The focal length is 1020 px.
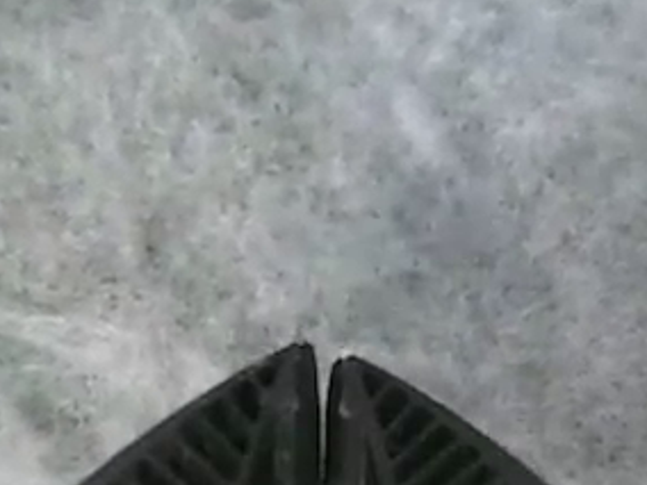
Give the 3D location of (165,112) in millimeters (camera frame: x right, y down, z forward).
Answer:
(-20, -17, 132)

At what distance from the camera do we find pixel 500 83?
13.3cm

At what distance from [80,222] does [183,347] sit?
0.069 feet

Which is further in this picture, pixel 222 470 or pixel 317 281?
pixel 317 281

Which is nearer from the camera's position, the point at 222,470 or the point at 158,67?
the point at 222,470

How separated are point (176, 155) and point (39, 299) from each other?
0.03 m

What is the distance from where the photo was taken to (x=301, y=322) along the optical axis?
139 mm

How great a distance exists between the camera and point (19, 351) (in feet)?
0.46

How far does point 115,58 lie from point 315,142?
27 mm

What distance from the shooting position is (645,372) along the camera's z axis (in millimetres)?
143

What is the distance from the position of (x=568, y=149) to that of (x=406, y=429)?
0.151 feet

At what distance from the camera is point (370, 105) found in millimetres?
133

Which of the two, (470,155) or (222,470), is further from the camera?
(470,155)

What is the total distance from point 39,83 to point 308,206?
37mm

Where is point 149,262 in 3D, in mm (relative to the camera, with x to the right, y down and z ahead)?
(-23, 3, 137)

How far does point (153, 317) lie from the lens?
0.14 m

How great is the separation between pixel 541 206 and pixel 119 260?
0.185 ft

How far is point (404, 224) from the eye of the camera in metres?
0.14

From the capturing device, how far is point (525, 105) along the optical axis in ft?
0.44

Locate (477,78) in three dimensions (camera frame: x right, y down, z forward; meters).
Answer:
(0.020, -0.021, 0.132)

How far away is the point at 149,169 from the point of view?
0.440ft
